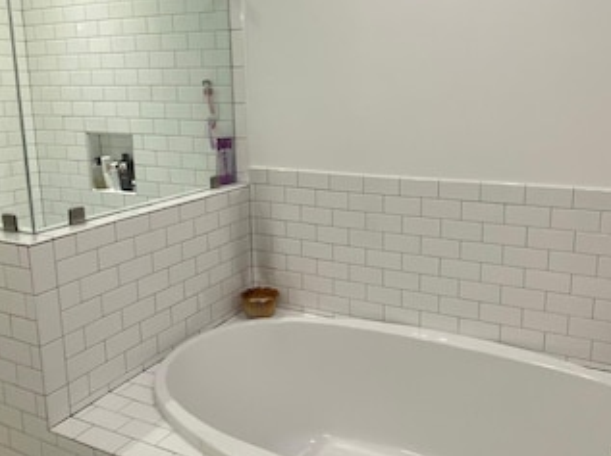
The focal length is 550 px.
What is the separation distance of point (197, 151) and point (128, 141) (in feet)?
1.02

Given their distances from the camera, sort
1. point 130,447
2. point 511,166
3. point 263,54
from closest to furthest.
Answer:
1. point 130,447
2. point 511,166
3. point 263,54

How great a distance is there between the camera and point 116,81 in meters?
2.45

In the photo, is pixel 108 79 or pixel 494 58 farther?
pixel 108 79

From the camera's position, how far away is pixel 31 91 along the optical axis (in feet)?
7.11

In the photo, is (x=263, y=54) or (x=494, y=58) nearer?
(x=494, y=58)

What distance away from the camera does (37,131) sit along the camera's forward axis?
2086 millimetres

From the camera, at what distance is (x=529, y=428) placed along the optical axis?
6.34 feet

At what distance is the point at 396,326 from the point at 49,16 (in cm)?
191

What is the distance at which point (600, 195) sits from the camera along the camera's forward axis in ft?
5.84

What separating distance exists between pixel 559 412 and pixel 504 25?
4.35 feet

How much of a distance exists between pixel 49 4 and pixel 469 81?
1.73 m

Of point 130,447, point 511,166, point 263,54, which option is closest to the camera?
point 130,447

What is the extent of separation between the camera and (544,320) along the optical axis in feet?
6.45

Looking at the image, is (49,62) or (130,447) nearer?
(130,447)

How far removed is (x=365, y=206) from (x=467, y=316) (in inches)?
22.6

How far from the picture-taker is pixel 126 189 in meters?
2.16

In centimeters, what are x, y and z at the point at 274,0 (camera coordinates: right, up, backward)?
(-12, 92, -218)

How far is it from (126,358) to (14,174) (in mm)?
716

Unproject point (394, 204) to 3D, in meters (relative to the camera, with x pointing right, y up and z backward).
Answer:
(0.35, 0.10, -2.14)

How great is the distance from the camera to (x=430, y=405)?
2101mm

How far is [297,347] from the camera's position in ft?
7.49

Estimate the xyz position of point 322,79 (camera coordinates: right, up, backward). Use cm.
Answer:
(7, 60, -217)
